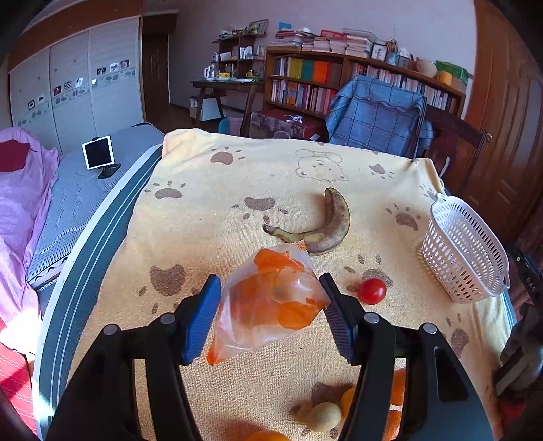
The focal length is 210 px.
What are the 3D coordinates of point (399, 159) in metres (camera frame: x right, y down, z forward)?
(0.334, -0.165, 0.447)

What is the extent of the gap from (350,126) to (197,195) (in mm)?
1152

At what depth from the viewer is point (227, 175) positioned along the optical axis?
0.340 meters

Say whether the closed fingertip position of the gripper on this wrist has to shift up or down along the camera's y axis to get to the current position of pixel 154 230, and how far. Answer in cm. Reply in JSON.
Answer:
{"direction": "up", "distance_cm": 2.6}

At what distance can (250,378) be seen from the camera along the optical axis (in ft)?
0.465

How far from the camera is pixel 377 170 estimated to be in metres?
0.409

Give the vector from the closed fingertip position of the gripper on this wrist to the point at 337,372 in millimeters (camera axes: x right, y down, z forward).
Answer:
(62, 101, 16)

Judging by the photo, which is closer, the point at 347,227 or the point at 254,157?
the point at 347,227

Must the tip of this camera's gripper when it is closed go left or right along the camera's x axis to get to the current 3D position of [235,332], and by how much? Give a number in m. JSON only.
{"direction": "left", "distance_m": 0.018}

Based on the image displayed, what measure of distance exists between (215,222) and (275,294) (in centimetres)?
18.0

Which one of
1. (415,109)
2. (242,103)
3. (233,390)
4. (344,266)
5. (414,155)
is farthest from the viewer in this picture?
(242,103)

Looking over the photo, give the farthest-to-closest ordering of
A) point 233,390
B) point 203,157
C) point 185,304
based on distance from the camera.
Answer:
point 203,157, point 233,390, point 185,304

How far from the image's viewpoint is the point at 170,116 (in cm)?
320.8

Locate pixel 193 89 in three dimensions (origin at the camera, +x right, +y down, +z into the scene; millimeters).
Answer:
(-1407, -2503, 3112)

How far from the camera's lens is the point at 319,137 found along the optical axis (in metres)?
1.362

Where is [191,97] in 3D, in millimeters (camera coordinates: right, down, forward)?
(-1179, -1909, 2595)

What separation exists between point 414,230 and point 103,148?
1364 mm

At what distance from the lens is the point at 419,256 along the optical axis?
0.248m

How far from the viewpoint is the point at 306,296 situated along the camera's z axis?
0.094m

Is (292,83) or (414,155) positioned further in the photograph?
(292,83)

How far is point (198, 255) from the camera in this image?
0.224 m

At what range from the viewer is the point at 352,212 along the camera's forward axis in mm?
296

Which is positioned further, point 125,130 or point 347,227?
point 125,130

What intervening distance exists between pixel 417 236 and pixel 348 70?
1362 mm

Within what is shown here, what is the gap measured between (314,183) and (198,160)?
217 mm

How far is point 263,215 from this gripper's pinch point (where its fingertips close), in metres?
0.149

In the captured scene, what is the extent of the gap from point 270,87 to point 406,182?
178.7cm
